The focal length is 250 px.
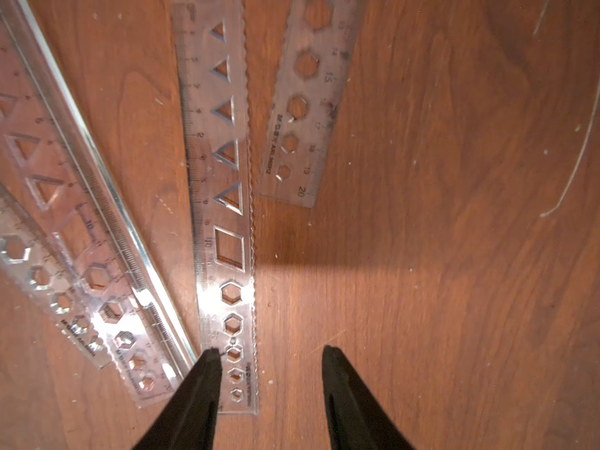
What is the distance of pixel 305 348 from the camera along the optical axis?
0.146 m

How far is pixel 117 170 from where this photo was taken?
11.2 centimetres

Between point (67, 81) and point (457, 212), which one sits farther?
point (457, 212)

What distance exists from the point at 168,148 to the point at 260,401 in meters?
0.143

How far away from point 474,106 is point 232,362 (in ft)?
0.575

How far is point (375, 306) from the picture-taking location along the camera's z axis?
146 millimetres

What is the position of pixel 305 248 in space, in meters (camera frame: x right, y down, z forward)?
(0.002, 0.011, 0.132)

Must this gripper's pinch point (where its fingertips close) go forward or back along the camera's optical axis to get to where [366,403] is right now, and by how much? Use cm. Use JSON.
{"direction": "back", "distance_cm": 2.1}

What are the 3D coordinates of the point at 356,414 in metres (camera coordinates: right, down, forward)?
(0.016, 0.050, 0.074)

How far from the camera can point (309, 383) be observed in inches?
6.00

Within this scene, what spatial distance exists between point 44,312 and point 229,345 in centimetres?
10.0

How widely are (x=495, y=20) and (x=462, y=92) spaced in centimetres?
2.9

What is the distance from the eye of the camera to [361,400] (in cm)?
7.6

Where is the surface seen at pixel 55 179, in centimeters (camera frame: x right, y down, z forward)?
(-11.7, -2.0, 11.0)

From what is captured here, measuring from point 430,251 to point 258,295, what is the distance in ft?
0.310

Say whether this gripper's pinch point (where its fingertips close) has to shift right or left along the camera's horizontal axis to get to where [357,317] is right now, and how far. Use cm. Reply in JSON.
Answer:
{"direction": "right", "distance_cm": 4.0}

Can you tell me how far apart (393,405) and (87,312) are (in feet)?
0.609

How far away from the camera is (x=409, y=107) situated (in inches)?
4.84

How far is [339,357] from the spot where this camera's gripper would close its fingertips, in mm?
23

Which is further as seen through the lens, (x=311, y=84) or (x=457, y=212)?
(x=457, y=212)

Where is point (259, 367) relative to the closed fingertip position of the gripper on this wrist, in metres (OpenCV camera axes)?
(-0.016, 0.027, 0.051)

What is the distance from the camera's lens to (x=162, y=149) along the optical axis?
0.113 meters

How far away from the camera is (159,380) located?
140mm

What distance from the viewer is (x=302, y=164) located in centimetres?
12.3
